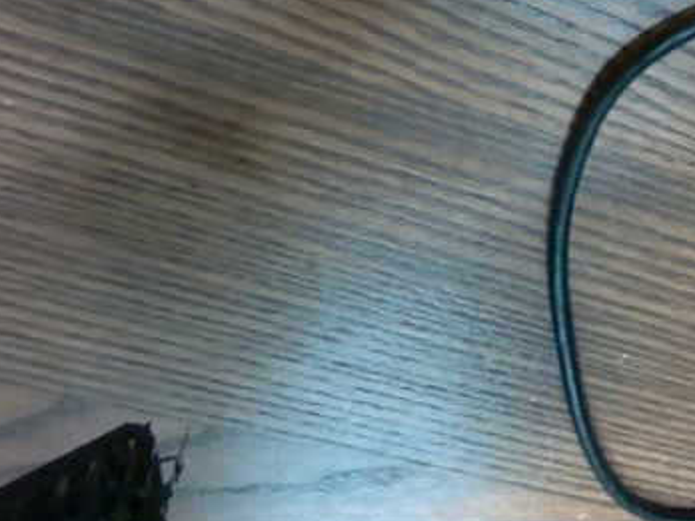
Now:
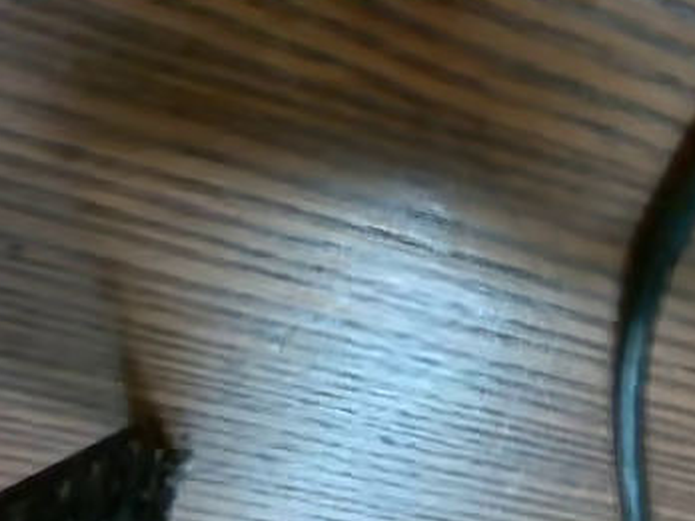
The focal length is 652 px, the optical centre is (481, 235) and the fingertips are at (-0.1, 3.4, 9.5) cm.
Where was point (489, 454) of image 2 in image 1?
[472, 333]
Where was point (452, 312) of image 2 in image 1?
[448, 227]
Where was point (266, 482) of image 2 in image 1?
[326, 359]
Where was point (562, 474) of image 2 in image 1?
[520, 349]
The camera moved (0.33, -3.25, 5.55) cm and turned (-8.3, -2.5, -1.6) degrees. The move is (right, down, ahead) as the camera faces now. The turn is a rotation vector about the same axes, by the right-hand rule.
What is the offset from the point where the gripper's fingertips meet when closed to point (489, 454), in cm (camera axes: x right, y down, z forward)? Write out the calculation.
Match in image 1: (472, 333)
Lens distortion: small
Without the rotation = (472, 333) rotated by (8.3, 2.5, 1.6) degrees = (499, 238)
Disparity in y = 238 − 454 = -216 px
Pixels from centre = 238 − 235 = 3 px
Depth = (focal length × move down − pixels from centre × move ahead) ÷ disparity = (652 × (-3.25) − 3 × 5.55) ÷ (-216) = (-2119 − 16.65) ÷ (-216) = -2135.65 ÷ (-216) = 9.9 cm
Right of the camera = (x − centre x) × depth ÷ focal length = (489 − 481) × 9.9 ÷ 652 = 0.1 cm
Down from the camera = (y − centre y) × depth ÷ focal length = (454 − 235) × 9.9 ÷ 652 = 3.3 cm
From the fingertips = (right, down, depth) − fingertips = (0.1, 3.3, 9.9) − (-0.1, 3.4, 9.5) = (0.2, -0.1, 0.4) cm
Would closing now pinch that exact spot? yes
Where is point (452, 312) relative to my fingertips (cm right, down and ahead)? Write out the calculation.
Match in image 1: (448, 227)
Lens distortion: small
Without the rotation = (448, 227) rotated by (8.3, 2.5, 1.6) degrees = (478, 131)
Disparity in y = 131 − 312 = -181 px
Pixels from centre = 131 − 235 = -104 px
Depth = (focal length × move down − pixels from centre × move ahead) ÷ disparity = (652 × (-3.25) − (-104) × 5.55) ÷ (-181) = (-2119 − (-577.2)) ÷ (-181) = -1541.8 ÷ (-181) = 8.5 cm
Right of the camera = (x − centre x) × depth ÷ focal length = (452 − 481) × 8.5 ÷ 652 = -0.4 cm
Down from the camera = (y − centre y) × depth ÷ focal length = (312 − 235) × 8.5 ÷ 652 = 1.0 cm
From the fingertips = (right, down, depth) − fingertips = (-0.4, 1.0, 8.5) − (-0.1, 3.4, 9.5) = (-0.3, -2.4, -1.0) cm
Would closing now pinch that exact spot? no
